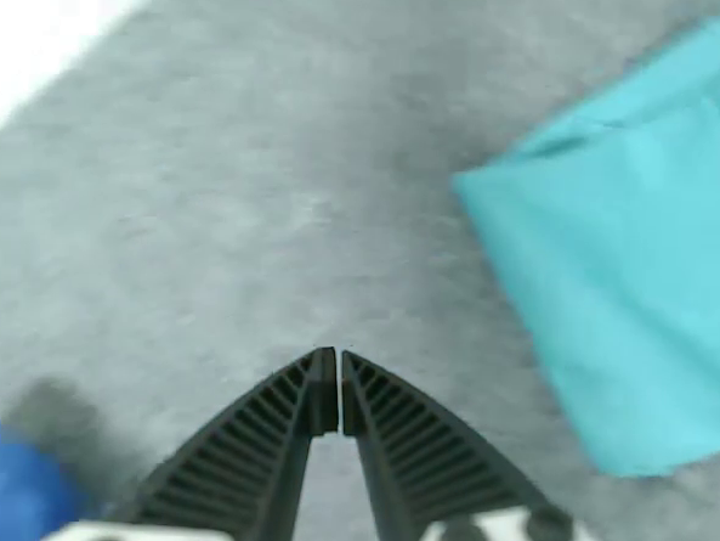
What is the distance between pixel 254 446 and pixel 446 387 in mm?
183

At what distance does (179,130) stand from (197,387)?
0.469 ft

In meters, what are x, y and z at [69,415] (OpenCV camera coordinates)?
(-0.157, 0.078, 0.301)

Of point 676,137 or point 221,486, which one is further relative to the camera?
point 676,137

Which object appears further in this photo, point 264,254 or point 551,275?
point 264,254

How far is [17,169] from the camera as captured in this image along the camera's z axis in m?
0.33

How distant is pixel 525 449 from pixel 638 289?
0.297 ft

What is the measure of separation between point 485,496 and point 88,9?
34.8 centimetres

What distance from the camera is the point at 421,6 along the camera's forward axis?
295 mm

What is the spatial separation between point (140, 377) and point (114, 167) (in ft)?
0.39

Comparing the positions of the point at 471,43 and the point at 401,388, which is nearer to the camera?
the point at 401,388

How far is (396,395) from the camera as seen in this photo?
11.4cm

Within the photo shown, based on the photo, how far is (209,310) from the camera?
0.970 feet

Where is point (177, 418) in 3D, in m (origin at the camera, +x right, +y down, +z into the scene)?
(-0.096, 0.078, 0.290)

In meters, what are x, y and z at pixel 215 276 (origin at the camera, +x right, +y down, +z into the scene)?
(-0.078, 0.003, 0.298)

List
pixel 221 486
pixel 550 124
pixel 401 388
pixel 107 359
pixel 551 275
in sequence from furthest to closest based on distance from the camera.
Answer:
1. pixel 107 359
2. pixel 550 124
3. pixel 551 275
4. pixel 401 388
5. pixel 221 486

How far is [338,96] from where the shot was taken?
29.8cm

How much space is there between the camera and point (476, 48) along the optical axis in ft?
0.94

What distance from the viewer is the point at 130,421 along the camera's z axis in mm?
295

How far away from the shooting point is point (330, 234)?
0.29 metres

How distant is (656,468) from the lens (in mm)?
226

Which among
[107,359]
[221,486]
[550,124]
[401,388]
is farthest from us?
[107,359]

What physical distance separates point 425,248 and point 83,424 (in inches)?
8.13
